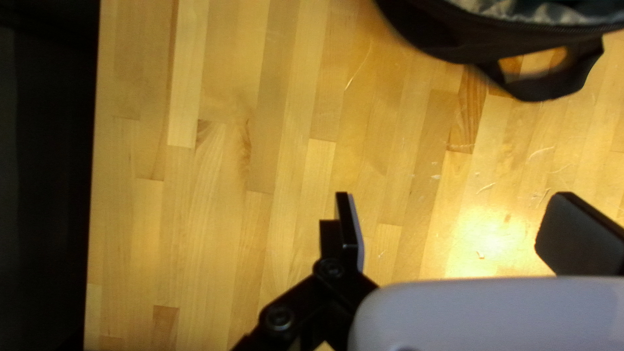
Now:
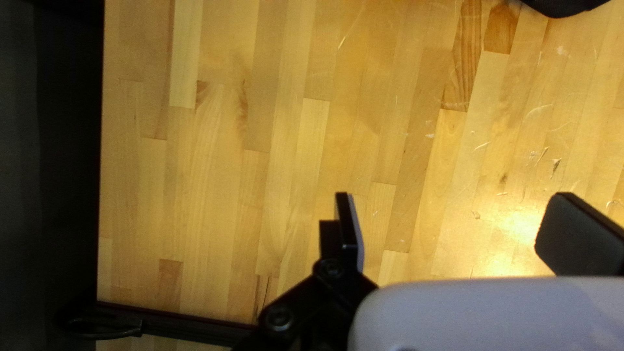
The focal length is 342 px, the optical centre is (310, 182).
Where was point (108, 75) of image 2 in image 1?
[100, 113]
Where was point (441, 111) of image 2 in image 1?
[447, 153]
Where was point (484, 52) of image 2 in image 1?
[488, 95]
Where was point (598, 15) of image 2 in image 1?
[596, 63]
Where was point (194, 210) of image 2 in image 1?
[192, 254]
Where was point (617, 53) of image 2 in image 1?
[613, 99]
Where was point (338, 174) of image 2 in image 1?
hidden
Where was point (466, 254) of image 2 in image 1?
hidden
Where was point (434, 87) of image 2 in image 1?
[440, 130]
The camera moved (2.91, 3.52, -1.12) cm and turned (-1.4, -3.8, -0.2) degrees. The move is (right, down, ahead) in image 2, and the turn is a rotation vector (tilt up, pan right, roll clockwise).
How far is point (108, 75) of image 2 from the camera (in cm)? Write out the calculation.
In image 1: (100, 113)
Lens distortion: small
Corrected for the turn = (100, 113) rotated by (1.4, 3.8, 0.2) degrees = (129, 106)
Disparity in y = 106 - 75 = 31 px
Pixels from centre = 106 - 182 = -76 px
Depth = (focal length × move down - pixels from centre × move ahead) / disparity = (342 × 3.52 - (-76) × (-1.12)) / 31 = (1203.84 - 85.12) / 31 = 1118.72 / 31 = 36.1 cm
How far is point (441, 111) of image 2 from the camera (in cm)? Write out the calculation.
In image 1: (447, 153)
Lens distortion: small
Corrected for the turn = (447, 153) rotated by (1.4, 3.8, 0.2) degrees = (475, 144)
Disparity in x = 475 - 441 = 34 px
Pixels from centre = 475 - 310 = 165 px
Depth = (focal length × move right - pixels from centre × move ahead) / disparity = (342 × 2.91 - 165 × (-1.12)) / 34 = (995.22 - (-184.8)) / 34 = 1180.02 / 34 = 34.7 cm
